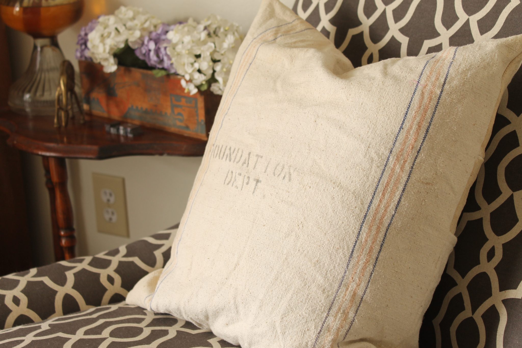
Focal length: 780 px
(1) How big is the beige outlet cover plate along its longest side?
Solution: 0.12 m.
(2) Tell me the width of the beige outlet cover plate in the real world.
Solution: 0.06 m.
(3) Any idea how wide the glass lamp base is?
Solution: 0.14 m.
(4) The brass animal figurine length?
Solution: 0.11 m.
(5) The beige outlet cover plate or the turned wooden table leg near (62, 205): which one is nearer the camera?
Solution: The turned wooden table leg.
(6) What is the Euclidean distance between the brass animal figurine near (66, 96) and the turned wooden table leg near (62, 205)?
Solution: 0.18 m.
